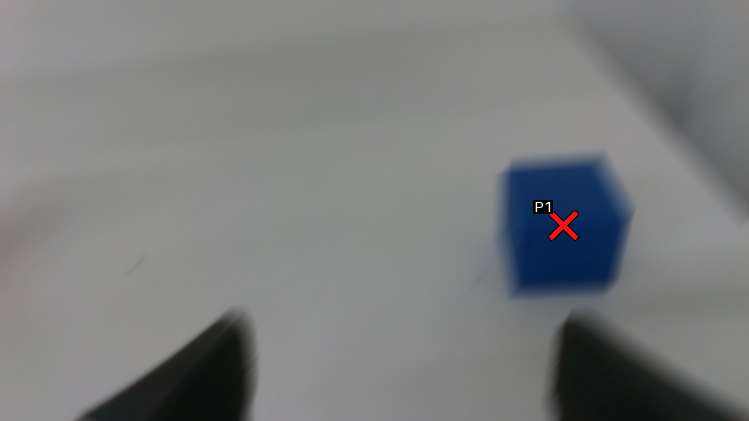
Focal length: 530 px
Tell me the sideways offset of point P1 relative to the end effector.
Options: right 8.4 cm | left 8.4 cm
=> right 8.4 cm
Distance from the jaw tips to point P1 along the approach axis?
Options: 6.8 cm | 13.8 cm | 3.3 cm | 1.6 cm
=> 13.8 cm
